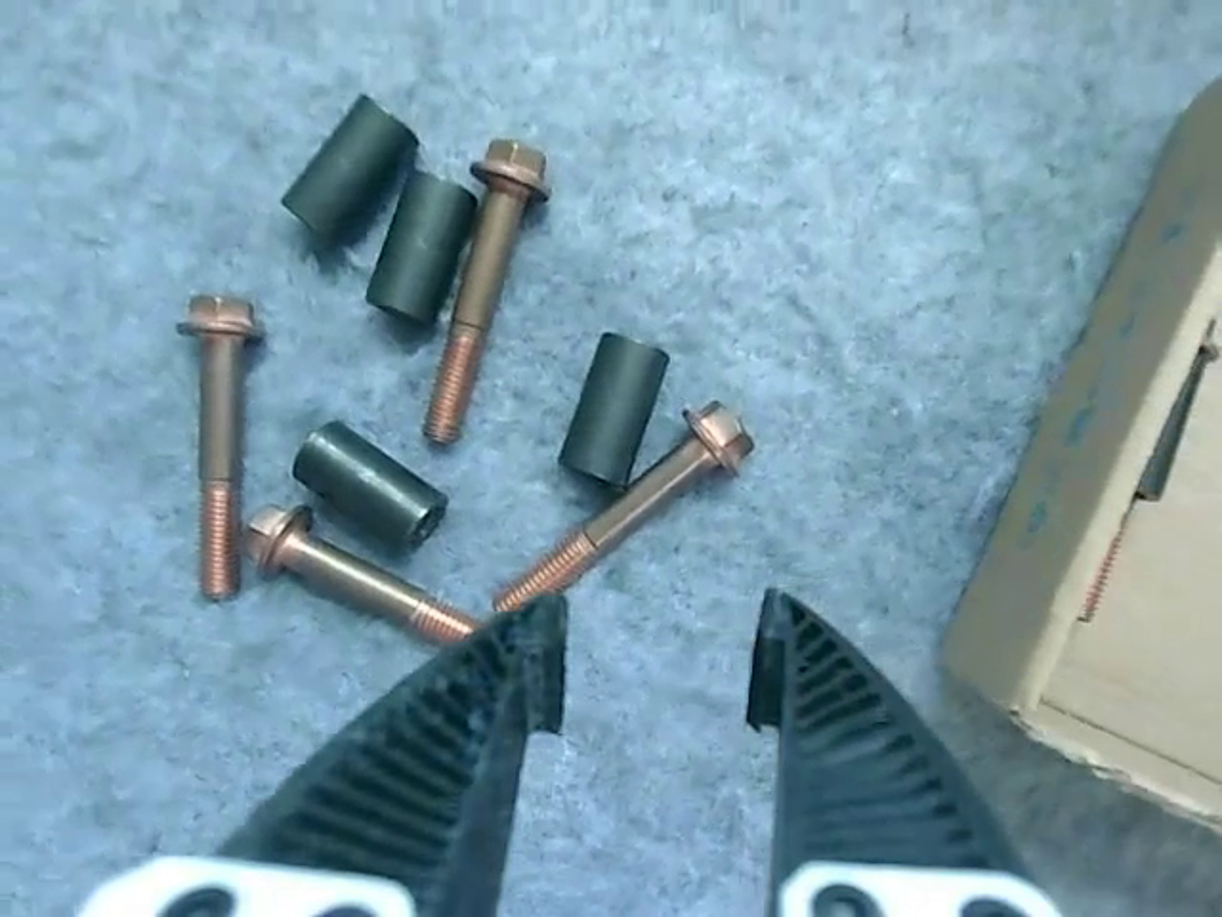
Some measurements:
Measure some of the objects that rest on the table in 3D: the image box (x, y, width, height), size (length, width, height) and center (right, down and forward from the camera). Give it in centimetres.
- dark green cylinder: [283, 96, 135, 150], [3.5, 1.8, 1.5], [-6.3, -6.9, 21.8] cm

